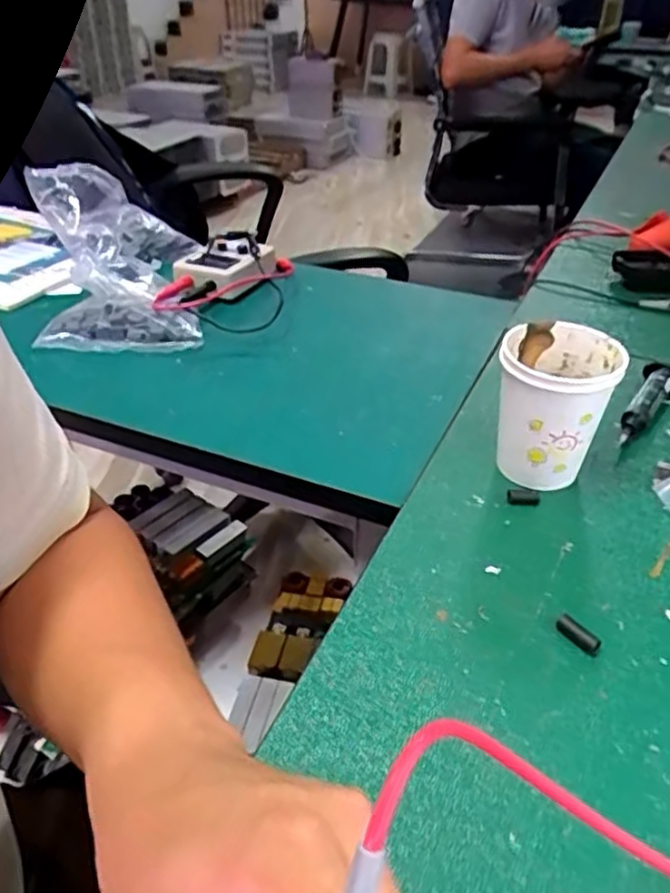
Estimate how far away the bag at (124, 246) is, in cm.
69.4
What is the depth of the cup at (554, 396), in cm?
44.7
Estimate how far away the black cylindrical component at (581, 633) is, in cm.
35.6
